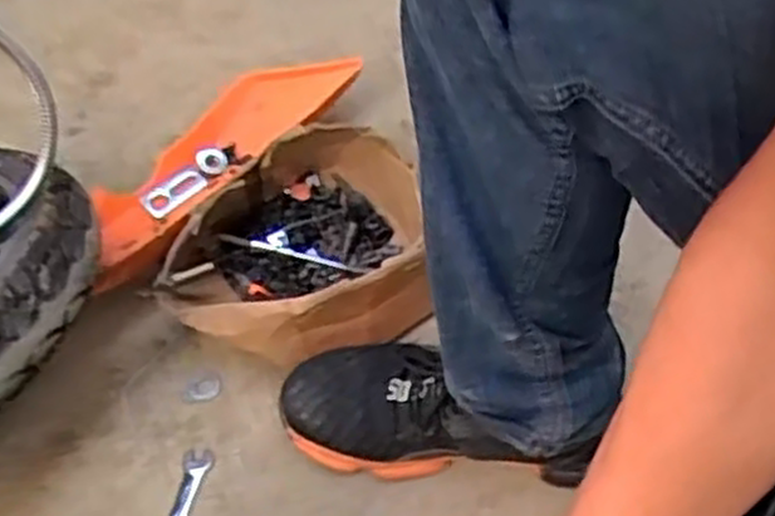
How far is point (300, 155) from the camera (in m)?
0.71
